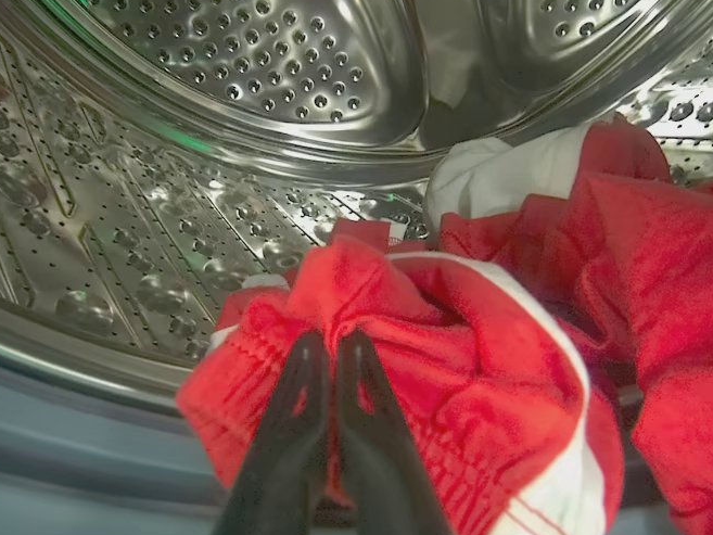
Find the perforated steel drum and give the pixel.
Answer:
(236,21)

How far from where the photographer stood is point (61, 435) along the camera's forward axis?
156 mm

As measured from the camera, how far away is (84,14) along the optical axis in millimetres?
296

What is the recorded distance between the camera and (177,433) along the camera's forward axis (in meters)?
0.176

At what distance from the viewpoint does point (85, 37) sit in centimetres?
30.1

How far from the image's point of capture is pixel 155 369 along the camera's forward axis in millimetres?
192
